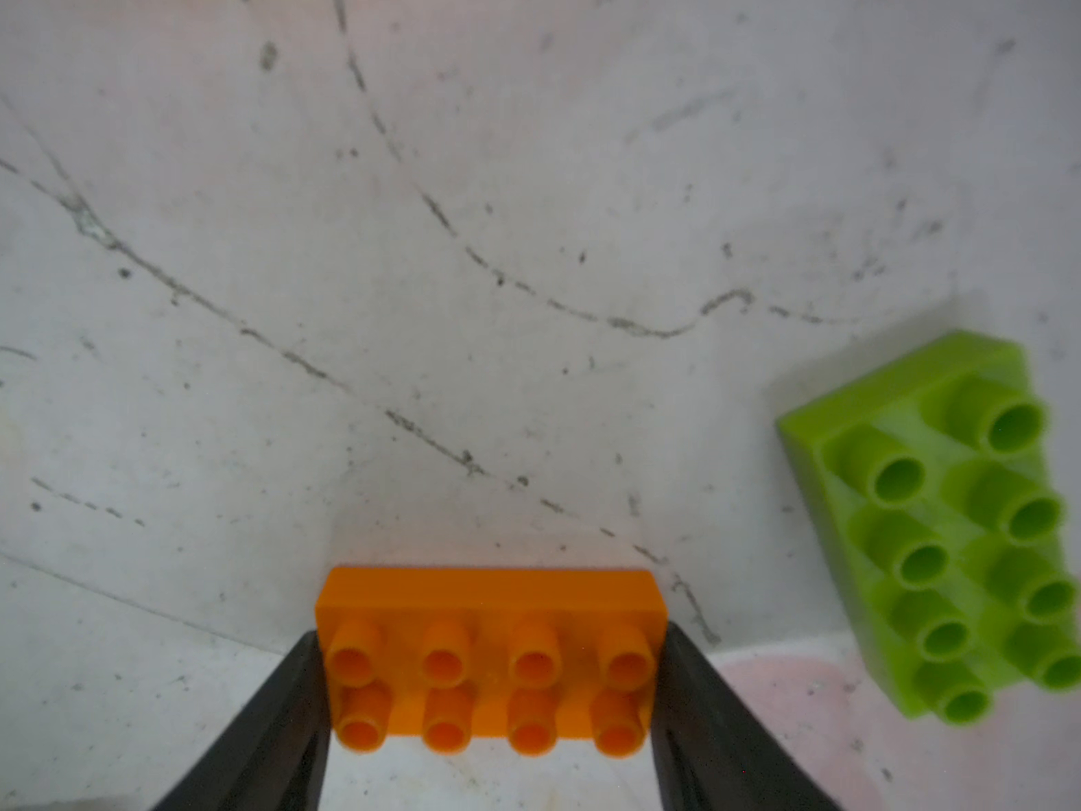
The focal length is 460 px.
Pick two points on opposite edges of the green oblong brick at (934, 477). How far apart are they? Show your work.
Physical span: about 6.4 cm
Endpoints: (891, 362), (1012, 685)
Span in the image = sqrt((1012 - 891)^2 + (685 - 362)^2) = 345 px
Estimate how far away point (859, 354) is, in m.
0.077
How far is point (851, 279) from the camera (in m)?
0.074
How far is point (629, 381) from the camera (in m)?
0.079
